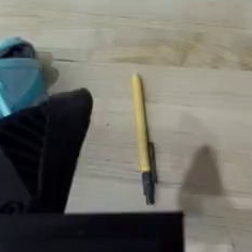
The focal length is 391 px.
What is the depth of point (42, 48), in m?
0.497
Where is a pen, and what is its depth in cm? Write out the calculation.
Pixel: (142, 137)
Edges: (138, 73), (151, 204)
Apparent span = √((151 - 138)² + (204 - 73)²) = 132 px
Physical span ≈ 14.5 cm
Depth = focal length × physical span / apparent span = 391 × 14.5 / 132 = 43.0 cm
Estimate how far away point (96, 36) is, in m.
0.490
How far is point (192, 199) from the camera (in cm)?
40.3
